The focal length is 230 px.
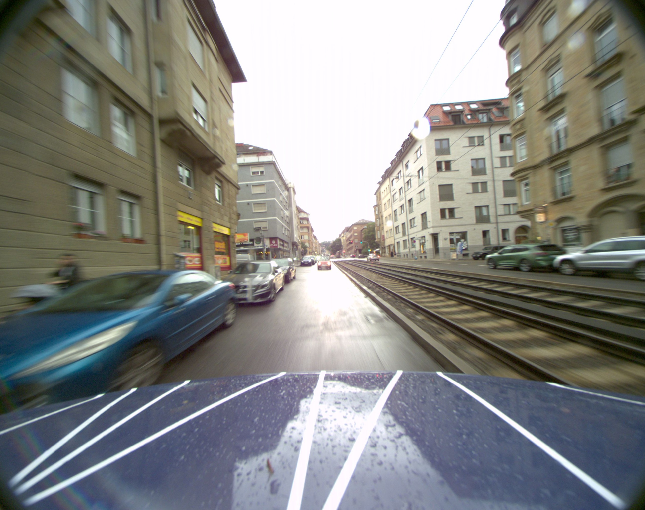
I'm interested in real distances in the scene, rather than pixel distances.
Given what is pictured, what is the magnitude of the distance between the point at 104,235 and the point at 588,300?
46.0 ft

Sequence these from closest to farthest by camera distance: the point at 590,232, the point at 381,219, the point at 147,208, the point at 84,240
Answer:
1. the point at 84,240
2. the point at 147,208
3. the point at 590,232
4. the point at 381,219

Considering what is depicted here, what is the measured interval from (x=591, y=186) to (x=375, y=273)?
45.4 ft

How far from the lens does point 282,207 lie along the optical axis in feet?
125

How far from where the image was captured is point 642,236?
11934mm

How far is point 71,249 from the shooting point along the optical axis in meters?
6.11

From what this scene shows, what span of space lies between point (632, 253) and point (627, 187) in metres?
6.49

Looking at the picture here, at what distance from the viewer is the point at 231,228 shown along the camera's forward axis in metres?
16.7

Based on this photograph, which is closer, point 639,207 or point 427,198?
point 639,207

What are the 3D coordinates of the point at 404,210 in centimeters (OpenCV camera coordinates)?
(1595, -940, 4494)

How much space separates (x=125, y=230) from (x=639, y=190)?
77.1 ft

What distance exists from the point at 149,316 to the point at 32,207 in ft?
18.4

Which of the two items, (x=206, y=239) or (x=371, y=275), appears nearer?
(x=206, y=239)

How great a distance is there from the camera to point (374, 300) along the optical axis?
24.4 feet

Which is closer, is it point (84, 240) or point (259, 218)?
point (84, 240)

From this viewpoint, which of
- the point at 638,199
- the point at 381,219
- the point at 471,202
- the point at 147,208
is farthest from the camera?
the point at 381,219

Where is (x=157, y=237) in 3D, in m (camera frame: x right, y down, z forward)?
(-6.72, -0.79, 9.16)

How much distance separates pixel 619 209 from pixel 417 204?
26.3m

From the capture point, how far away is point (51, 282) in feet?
15.0

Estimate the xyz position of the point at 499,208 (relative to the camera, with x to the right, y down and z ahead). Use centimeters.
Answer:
(2563, -710, 3308)

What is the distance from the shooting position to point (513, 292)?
811 cm

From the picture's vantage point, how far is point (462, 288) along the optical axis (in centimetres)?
886

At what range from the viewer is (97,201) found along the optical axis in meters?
7.10
